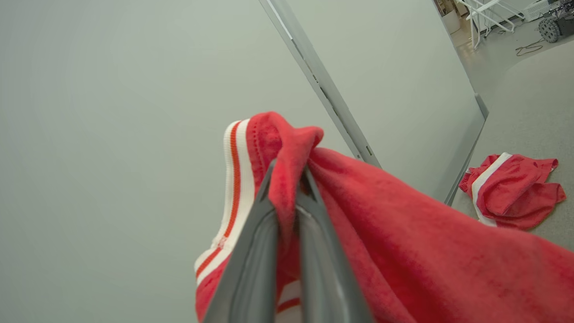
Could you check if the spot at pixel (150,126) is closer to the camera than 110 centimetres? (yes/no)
Yes.
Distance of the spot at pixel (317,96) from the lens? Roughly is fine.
72 centimetres.
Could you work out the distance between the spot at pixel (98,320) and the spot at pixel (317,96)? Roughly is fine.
71 centimetres.
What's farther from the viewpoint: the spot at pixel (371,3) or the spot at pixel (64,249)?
The spot at pixel (371,3).
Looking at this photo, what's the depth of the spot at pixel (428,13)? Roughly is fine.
114 centimetres.
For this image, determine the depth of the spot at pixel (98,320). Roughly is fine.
38 centimetres.
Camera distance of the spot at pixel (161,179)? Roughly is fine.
46 centimetres.
